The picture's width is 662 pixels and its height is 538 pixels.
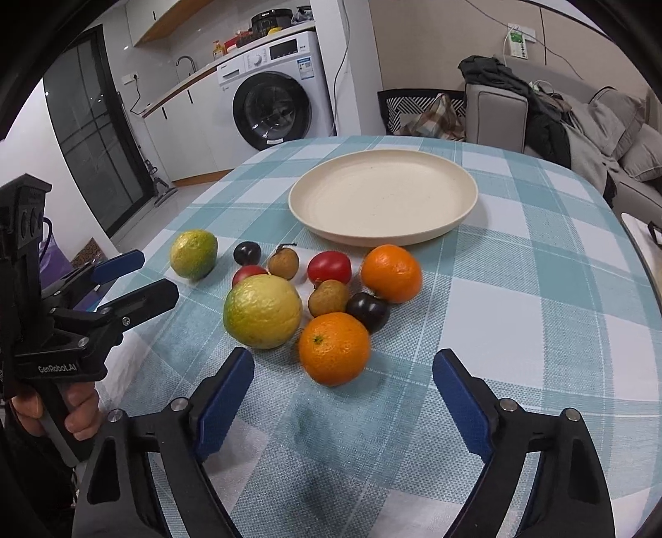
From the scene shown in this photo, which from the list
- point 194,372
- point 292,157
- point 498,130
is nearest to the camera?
point 194,372

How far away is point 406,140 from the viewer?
0.397 metres

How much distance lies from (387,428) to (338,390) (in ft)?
0.121

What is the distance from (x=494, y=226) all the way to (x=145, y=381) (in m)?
0.350

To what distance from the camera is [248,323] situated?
0.135 m

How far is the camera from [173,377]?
15.8cm

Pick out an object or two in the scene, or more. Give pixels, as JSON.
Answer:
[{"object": "cream plate", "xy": [465, 206]}]

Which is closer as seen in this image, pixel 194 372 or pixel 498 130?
pixel 194 372

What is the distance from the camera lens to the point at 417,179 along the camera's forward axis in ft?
0.902

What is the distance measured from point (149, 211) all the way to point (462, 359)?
2.515 m

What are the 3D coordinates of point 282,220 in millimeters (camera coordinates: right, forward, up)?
(-67, 271, 74)

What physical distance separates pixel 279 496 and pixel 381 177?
0.323 meters

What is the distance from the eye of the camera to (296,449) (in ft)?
0.388

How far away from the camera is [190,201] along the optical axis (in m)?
1.559

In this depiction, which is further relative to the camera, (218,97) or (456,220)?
(218,97)

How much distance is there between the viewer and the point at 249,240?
258mm

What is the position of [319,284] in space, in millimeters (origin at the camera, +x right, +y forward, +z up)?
(-16, 177, 1)

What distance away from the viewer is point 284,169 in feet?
1.246
